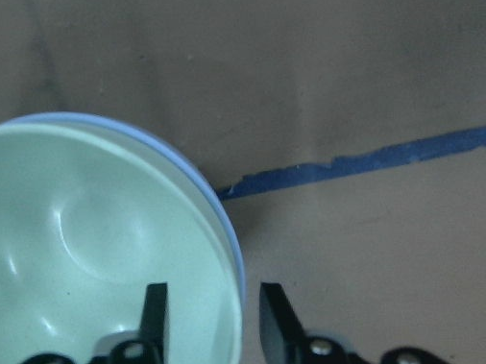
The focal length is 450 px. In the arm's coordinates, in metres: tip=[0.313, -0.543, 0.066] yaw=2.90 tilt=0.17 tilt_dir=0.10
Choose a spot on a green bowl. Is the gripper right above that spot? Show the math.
Green bowl: pixel (63, 256)
Spot straight below the gripper: (220, 273)
Offset right in the image ~ -0.079 m
Offset up in the image ~ -0.005 m (as if seen from straight overhead; perspective puts the point's pixel above the landing spot)
Image right, in the arm's axes = (cos(yaw), sin(yaw)) = (cos(2.90), sin(2.90)) = (-0.971, 0.239)
Image up, in the arm's axes = (-sin(yaw), cos(yaw)) = (-0.239, -0.971)
Move = offset right * image right + offset up * image up = -0.079 * (-0.971, 0.239) + (-0.005) * (-0.239, -0.971) = (0.078, -0.014) m
Target = tip + move = (0.313, -0.543) + (0.078, -0.014) = (0.391, -0.557) m
Length of the move = sqrt(0.078**2 + (-0.014)**2) = 0.079 m
Lined up (within 0.02 m)? 0.079 >= 0.02, so no
